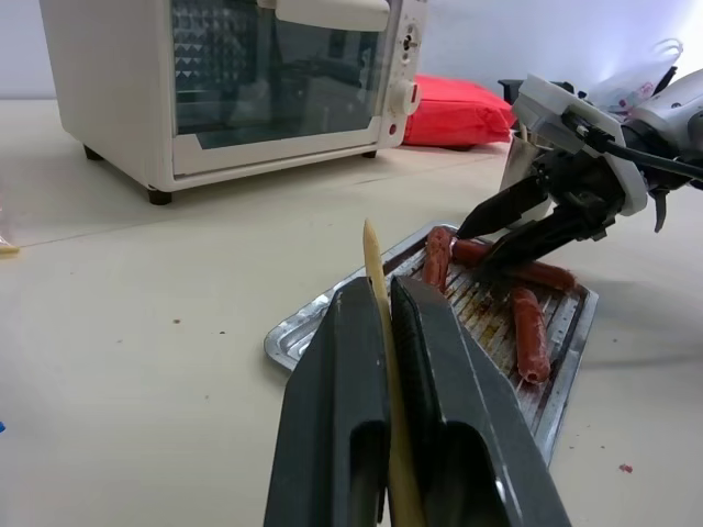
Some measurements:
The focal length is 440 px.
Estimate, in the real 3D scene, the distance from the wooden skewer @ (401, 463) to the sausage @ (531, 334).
8 inches
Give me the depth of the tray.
11 inches
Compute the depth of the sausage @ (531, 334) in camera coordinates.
10 inches
